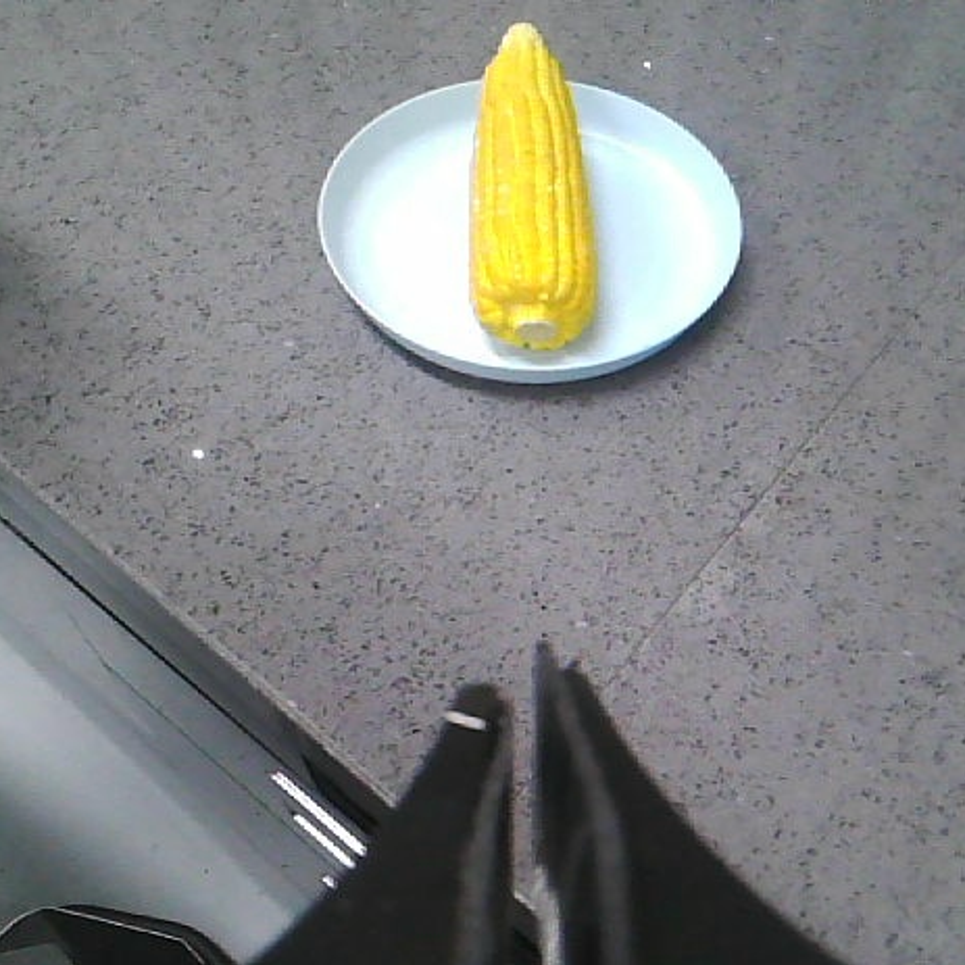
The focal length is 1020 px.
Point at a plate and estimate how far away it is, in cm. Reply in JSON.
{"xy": [392, 217], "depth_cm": 46.7}
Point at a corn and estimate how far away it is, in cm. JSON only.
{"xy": [530, 224], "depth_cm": 40.2}
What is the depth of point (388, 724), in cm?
33.7
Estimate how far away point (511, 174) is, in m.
0.417
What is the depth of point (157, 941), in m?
1.010
